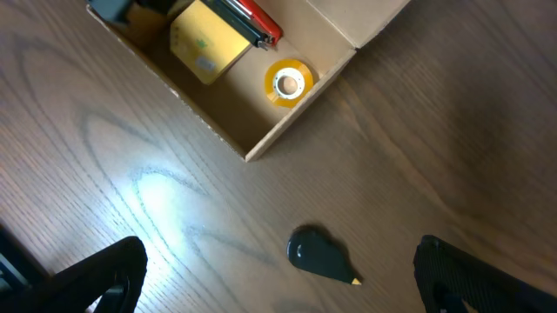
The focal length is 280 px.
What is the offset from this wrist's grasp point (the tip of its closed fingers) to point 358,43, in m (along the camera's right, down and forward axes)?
(0.068, -0.128, 0.138)

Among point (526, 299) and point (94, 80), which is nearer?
point (526, 299)

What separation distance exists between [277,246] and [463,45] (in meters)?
0.329

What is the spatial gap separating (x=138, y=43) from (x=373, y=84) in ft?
0.904

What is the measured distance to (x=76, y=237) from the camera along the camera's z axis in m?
0.334

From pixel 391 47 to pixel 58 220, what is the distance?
449mm

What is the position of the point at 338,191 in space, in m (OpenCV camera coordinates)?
(0.074, 0.043, 0.335)

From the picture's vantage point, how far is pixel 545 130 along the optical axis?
33.6 cm

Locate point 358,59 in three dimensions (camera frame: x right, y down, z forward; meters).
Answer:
(0.098, -0.114, 0.337)

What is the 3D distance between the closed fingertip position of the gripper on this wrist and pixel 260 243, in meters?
0.249

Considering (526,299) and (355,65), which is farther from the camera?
(355,65)

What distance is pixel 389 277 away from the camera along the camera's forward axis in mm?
334

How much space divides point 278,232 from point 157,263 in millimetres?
148

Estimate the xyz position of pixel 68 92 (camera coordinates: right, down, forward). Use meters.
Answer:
(-0.249, -0.075, 0.336)

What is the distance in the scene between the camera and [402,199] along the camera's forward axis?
33.5 cm

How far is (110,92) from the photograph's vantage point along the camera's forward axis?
336mm

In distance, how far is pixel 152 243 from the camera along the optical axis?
334 millimetres

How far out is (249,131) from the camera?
1.088 ft

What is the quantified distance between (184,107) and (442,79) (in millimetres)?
310

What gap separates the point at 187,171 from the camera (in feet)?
1.098

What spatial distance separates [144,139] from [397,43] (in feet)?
1.060

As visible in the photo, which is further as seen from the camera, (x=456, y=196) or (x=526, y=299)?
(x=456, y=196)

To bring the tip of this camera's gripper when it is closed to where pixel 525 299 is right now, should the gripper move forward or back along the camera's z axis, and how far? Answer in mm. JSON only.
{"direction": "back", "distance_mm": 38}

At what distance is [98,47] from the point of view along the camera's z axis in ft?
1.103

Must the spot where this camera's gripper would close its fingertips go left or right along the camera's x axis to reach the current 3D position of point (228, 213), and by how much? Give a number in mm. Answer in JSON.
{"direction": "left", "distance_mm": 56}
